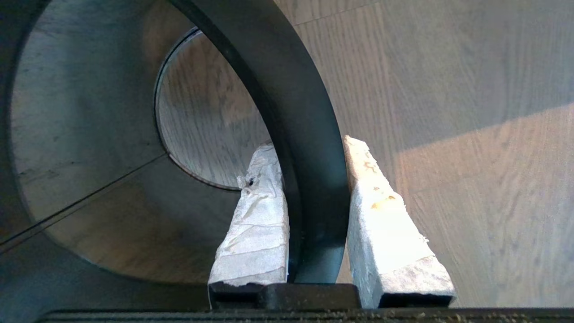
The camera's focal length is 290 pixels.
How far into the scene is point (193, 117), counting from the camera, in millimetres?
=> 442 millimetres.
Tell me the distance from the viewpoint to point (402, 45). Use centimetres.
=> 43.3 centimetres.
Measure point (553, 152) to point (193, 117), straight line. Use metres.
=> 0.612 metres.
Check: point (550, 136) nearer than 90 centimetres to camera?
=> Yep.
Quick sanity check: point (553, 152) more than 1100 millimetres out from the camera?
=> Nope.
